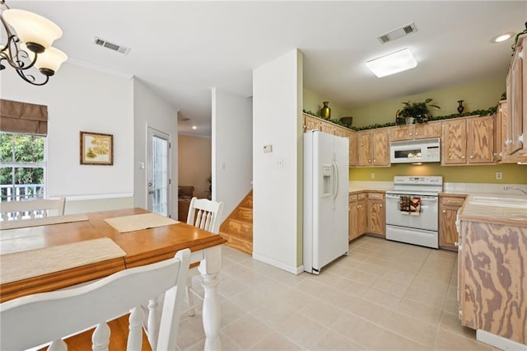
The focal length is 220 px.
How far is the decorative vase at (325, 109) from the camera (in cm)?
396.5
